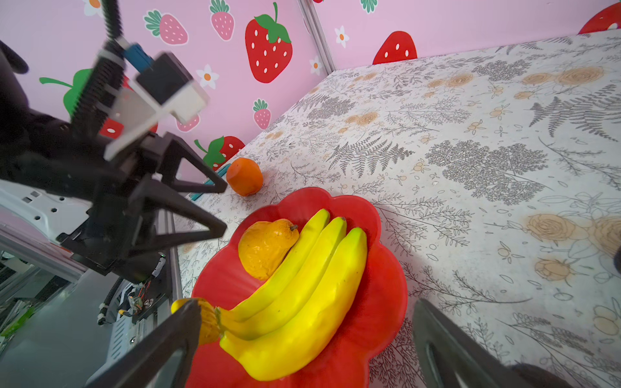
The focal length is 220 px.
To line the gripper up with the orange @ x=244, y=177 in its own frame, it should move 13.0 centimetres left and 8.8 centimetres down.
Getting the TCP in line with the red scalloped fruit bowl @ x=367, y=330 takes 4.9 centimetres right and 8.9 centimetres down.
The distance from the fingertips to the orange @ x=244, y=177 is 38.0 centimetres.
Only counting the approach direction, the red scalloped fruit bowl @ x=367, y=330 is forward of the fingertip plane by 5.0 centimetres.
